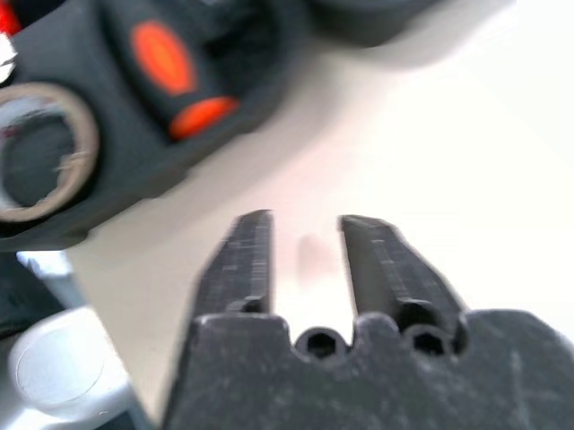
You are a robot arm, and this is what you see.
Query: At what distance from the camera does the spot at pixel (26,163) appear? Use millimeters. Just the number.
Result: 133
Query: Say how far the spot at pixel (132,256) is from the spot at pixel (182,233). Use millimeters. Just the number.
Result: 23
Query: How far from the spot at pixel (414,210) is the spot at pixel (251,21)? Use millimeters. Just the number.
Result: 97
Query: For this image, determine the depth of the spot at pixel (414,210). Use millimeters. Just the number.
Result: 138
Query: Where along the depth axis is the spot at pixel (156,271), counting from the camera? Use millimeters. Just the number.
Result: 144
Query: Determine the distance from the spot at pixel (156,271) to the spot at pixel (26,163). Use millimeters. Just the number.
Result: 63
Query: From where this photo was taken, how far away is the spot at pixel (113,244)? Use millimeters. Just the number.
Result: 148
